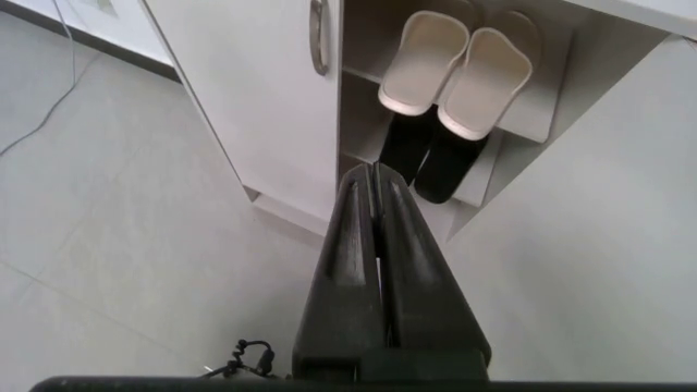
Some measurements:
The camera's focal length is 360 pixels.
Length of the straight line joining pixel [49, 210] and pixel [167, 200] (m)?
0.350
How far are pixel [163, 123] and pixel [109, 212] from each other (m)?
0.314
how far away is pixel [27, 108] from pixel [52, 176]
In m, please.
0.306
